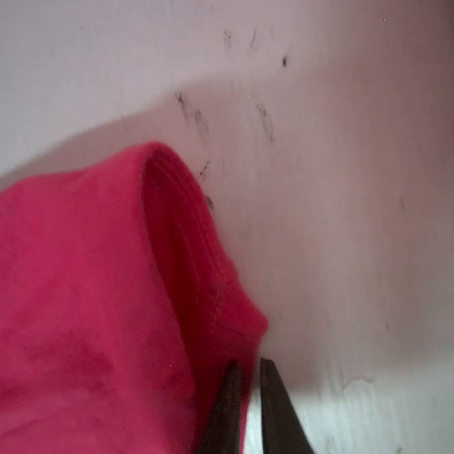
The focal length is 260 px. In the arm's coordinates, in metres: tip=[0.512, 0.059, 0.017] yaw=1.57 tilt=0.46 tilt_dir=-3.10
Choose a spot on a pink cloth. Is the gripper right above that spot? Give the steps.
Pink cloth: at (74, 315)
Where the gripper would land: (248, 368)
Offset right in the picture ≈ -0.057 m
Offset up in the picture ≈ 0.023 m
Picture right, in the arm's axes = (cos(yaw), sin(yaw)) = (cos(1.57), sin(1.57)) = (0.001, 1.000)
Picture up, in the arm's axes = (-sin(yaw), cos(yaw)) = (-1.000, 0.001)
Move = offset right · picture right + offset up · picture up = -0.057 · (0.001, 1.000) + 0.023 · (-1.000, 0.001) = (-0.023, -0.057) m
Goal = tip + move = (0.512, 0.059) + (-0.023, -0.057) = (0.489, 0.002) m
Length of the move = √((-0.023)² + (-0.057)²) = 0.061 m
Lined up (within 0.02 m)? 0.061 ≥ 0.02, so no
